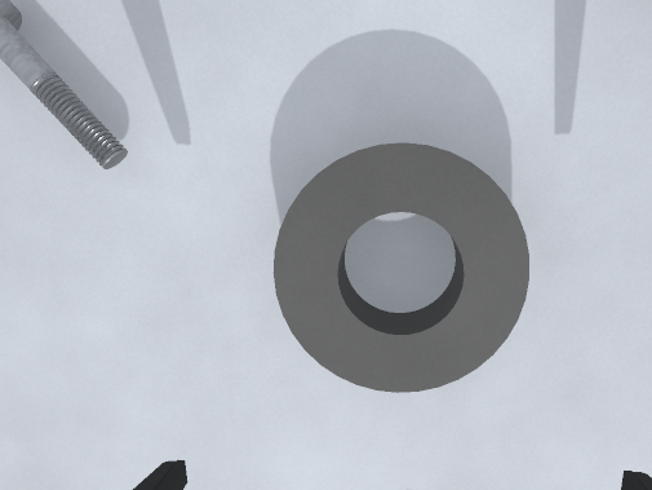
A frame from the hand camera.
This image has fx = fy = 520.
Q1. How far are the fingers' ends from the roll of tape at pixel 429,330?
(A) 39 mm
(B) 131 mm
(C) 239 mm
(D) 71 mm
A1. A

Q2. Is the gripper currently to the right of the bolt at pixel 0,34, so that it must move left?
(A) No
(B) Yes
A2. B

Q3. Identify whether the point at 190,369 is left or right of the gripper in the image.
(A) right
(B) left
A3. B

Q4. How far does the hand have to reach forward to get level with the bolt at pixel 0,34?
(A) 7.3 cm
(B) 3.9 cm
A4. B

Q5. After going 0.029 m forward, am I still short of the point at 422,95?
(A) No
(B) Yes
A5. B

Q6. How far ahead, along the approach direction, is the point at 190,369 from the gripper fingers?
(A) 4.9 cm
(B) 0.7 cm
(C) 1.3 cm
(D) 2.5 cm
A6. A

